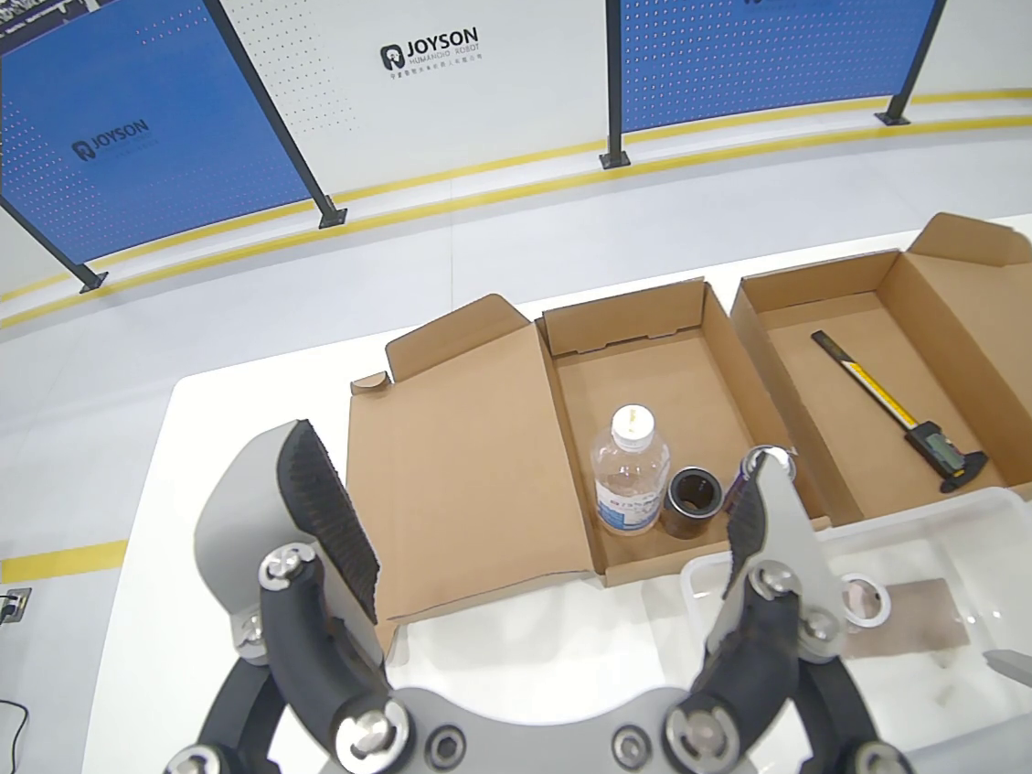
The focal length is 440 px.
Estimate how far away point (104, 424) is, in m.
1.712
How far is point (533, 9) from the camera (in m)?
1.652
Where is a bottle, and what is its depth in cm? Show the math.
Pixel: (632, 456)
Edges: (594, 475), (669, 465)
Size in the image = √((669 − 594)² + (475 − 465)²) = 76 px
Real size ≈ 6.1 cm
Depth = focal length × real size ÷ size in the image = 440 × 6.1 ÷ 76 = 35.3 cm
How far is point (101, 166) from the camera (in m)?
1.826
